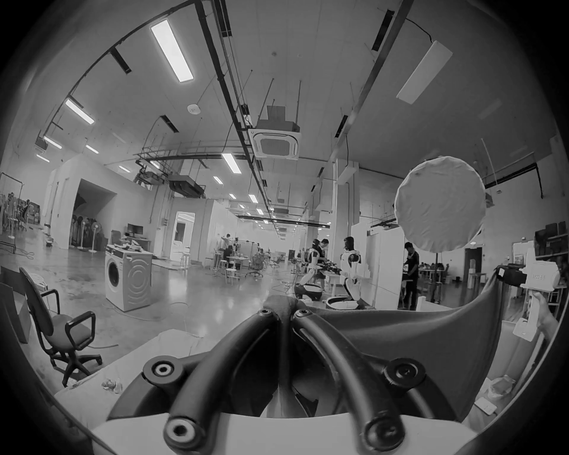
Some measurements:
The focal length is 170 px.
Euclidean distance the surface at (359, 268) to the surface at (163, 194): 7.80m
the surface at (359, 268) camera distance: 3.79m
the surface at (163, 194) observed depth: 6.02m
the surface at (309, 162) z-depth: 6.89m
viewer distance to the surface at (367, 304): 3.51m
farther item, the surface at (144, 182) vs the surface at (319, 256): the surface at (144, 182)
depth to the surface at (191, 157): 4.61m
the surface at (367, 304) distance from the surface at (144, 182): 9.07m
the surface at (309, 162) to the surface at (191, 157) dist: 4.71m
